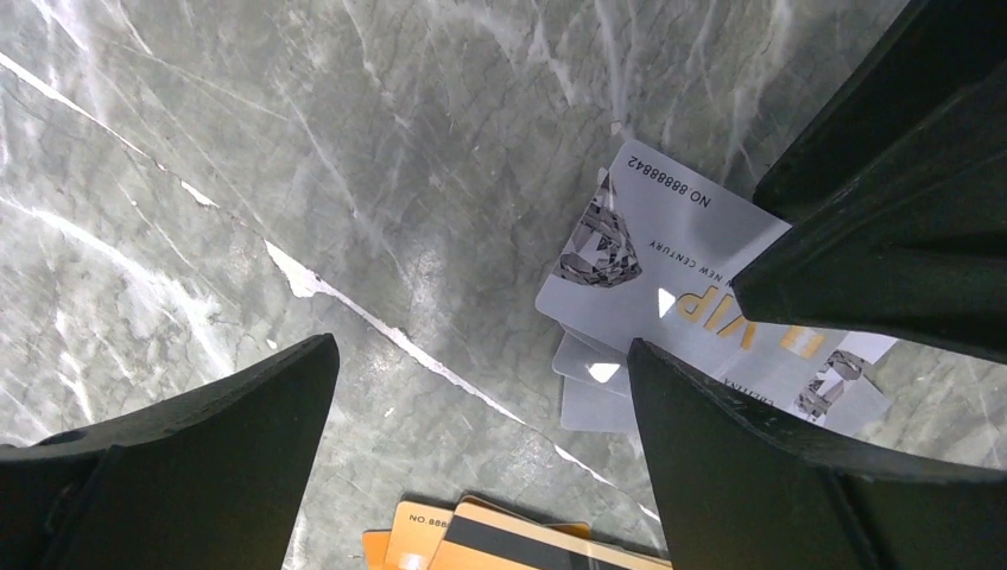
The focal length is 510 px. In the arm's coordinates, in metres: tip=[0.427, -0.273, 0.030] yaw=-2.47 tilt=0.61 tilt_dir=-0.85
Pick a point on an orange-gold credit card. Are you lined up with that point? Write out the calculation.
Orange-gold credit card: pixel (491, 540)
Where the gripper would land if lowered vertically: (485, 330)
Offset right in the picture ≈ 0.002 m
Offset up in the picture ≈ -0.082 m
Picture right, in the arm's axes = (cos(yaw), sin(yaw)) = (cos(-2.47), sin(-2.47)) = (-0.783, -0.622)
Picture up, in the arm's axes = (-sin(yaw), cos(yaw)) = (0.622, -0.783)
Move = offset right · picture right + offset up · picture up = 0.002 · (-0.783, -0.622) + (-0.082) · (0.622, -0.783) = (-0.053, 0.063) m
Target = tip + move = (0.427, -0.273) + (-0.053, 0.063) = (0.374, -0.210) m
Distance to move = √((-0.053)² + 0.063²) = 0.082 m
Lined up (within 0.02 m)? 0.082 ≥ 0.02, so no
